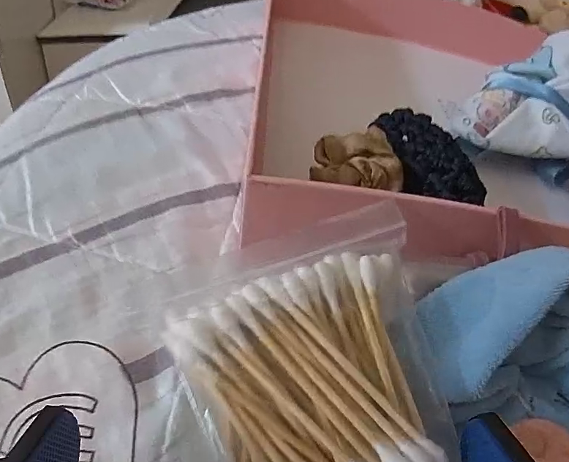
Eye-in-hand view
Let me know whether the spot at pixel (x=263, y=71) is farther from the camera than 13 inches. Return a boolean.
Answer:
false
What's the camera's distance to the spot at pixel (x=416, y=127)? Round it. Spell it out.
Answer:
eight inches
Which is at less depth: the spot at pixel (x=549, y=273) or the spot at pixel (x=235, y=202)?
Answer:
the spot at pixel (x=549, y=273)
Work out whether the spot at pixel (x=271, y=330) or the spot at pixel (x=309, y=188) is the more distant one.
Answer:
the spot at pixel (x=309, y=188)
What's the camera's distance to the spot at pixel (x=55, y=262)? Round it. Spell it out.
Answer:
seven inches
